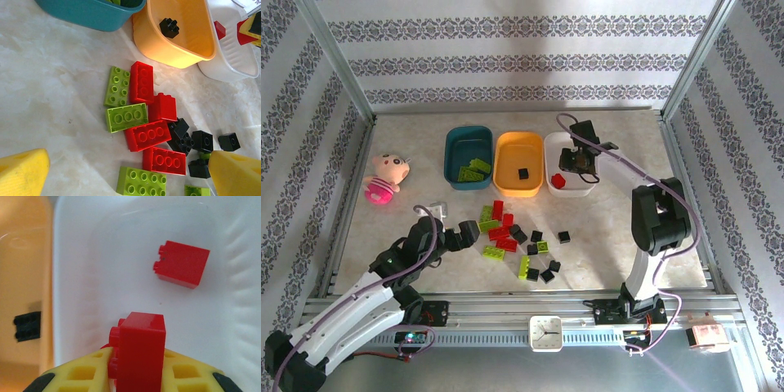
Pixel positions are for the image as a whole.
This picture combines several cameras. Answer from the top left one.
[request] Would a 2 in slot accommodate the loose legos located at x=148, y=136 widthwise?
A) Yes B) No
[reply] A
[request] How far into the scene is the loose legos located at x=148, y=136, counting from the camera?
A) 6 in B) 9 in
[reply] B
